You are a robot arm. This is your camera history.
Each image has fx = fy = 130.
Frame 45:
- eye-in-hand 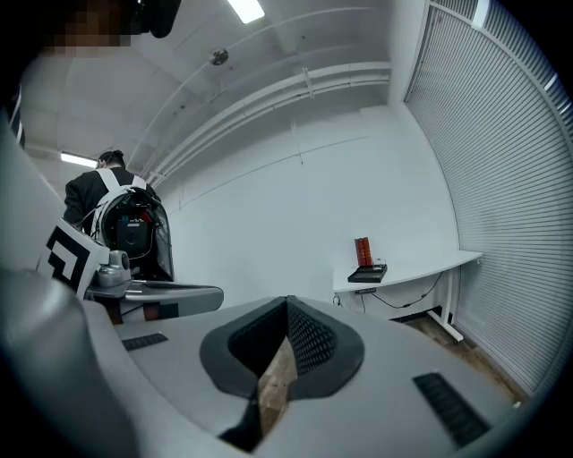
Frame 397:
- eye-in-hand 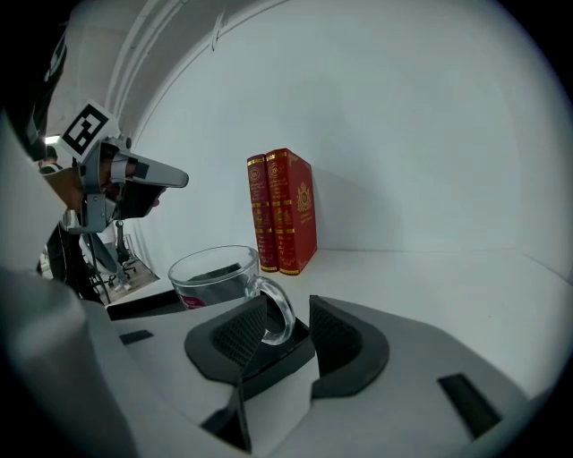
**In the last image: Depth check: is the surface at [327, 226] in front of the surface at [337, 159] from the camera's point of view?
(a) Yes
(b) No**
(b) No

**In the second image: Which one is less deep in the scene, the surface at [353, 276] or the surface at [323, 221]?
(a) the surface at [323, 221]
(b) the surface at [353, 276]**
(b) the surface at [353, 276]

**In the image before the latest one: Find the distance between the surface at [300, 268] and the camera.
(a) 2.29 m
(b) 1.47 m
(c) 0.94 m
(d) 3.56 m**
(b) 1.47 m

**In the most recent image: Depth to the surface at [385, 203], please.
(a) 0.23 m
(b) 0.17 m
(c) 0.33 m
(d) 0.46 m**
(c) 0.33 m

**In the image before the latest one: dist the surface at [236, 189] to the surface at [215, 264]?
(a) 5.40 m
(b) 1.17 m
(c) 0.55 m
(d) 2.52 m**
(b) 1.17 m

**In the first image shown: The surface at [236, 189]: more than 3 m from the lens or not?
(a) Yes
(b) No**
(b) No

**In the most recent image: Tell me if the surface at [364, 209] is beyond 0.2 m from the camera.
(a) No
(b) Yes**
(b) Yes

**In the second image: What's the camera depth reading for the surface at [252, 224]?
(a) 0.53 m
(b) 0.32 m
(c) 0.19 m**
(a) 0.53 m

